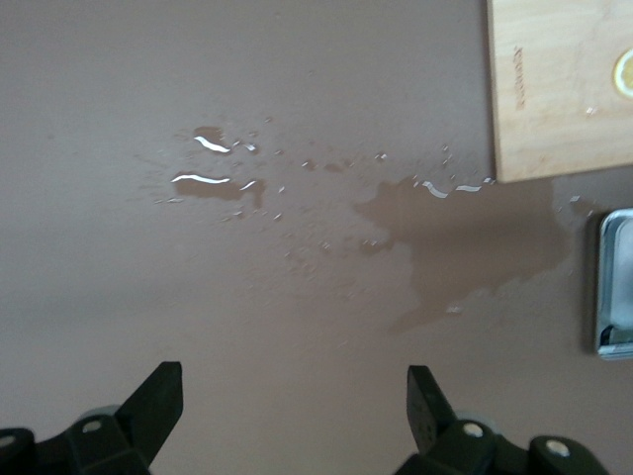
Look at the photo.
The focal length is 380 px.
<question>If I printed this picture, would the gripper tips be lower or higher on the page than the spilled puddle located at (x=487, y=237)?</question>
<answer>lower</answer>
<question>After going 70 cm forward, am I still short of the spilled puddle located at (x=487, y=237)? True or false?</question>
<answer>false</answer>
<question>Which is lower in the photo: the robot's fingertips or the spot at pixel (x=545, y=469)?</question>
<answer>the spot at pixel (x=545, y=469)</answer>
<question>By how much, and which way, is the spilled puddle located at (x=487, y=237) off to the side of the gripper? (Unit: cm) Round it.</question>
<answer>23 cm right</answer>
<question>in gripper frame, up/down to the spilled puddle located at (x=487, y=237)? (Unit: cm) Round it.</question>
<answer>4 cm up</answer>
